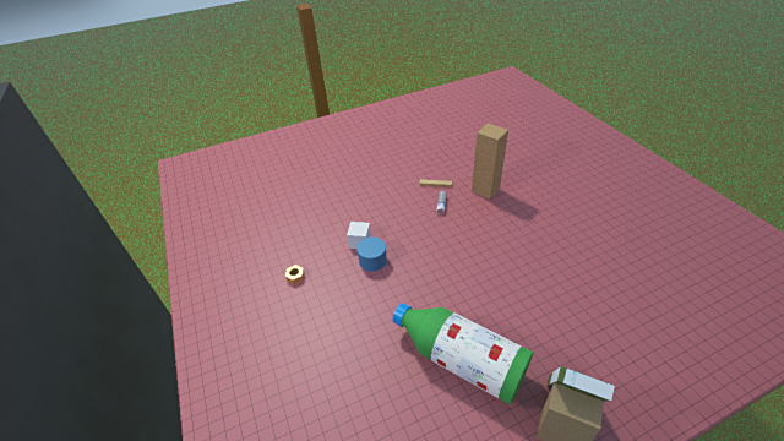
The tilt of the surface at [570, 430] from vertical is 0 deg.
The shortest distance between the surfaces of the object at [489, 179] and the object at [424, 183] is 4 centimetres.
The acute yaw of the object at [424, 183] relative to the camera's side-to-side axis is 9 deg.
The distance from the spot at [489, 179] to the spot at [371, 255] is 27 centimetres.
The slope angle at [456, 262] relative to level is 0 deg.
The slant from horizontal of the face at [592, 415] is 0 deg.
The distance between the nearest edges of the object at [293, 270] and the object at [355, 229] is 9 centimetres.
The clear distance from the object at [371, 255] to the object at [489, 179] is 23 centimetres.
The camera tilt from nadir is 47 deg.
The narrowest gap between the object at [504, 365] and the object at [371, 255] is 10 centimetres.
